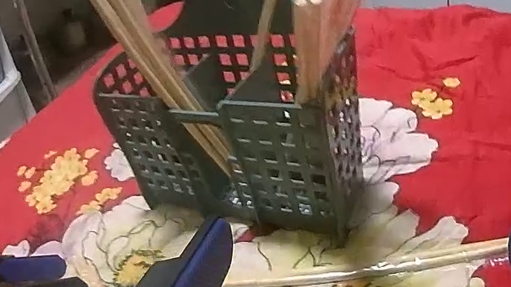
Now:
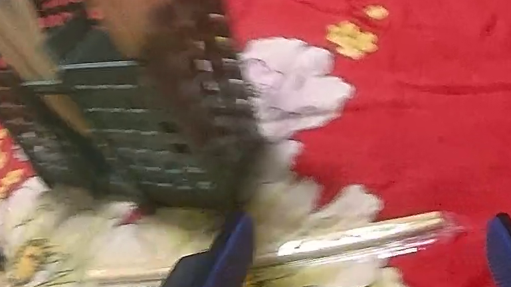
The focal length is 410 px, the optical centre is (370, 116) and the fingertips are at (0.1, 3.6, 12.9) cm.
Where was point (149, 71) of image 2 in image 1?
[315, 115]
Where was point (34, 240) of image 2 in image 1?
[141, 251]
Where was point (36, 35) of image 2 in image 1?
[175, 70]
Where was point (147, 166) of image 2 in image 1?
[276, 192]
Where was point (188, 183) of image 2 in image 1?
[310, 210]
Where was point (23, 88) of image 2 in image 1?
[167, 114]
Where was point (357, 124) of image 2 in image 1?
[443, 171]
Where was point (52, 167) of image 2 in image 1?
[164, 188]
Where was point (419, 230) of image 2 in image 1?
[498, 250]
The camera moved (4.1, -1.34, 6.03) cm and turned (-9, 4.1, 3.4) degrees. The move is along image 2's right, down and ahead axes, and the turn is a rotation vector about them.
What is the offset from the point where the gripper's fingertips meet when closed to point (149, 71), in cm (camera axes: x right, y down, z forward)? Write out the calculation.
In image 1: (315, 115)
Lens distortion: too large to triangulate
Depth ≈ 13.8 cm
Right of the camera ≈ -8.4 cm
Down from the camera ≈ -1.7 cm
Offset = (right, down, depth) - fingertips = (-8.4, -1.7, 13.8) - (0.1, 3.6, 12.9) = (-8.5, -5.3, 0.9) cm
Between the fingers? no
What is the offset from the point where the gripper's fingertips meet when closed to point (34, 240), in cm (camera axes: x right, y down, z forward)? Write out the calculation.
In image 1: (141, 251)
Lens distortion: too large to triangulate
Depth ≈ 19.1 cm
Right of the camera ≈ -22.1 cm
Down from the camera ≈ 8.2 cm
Offset = (right, down, depth) - fingertips = (-22.1, 8.2, 19.1) - (0.1, 3.6, 12.9) = (-22.2, 4.6, 6.2) cm
Between the fingers? no
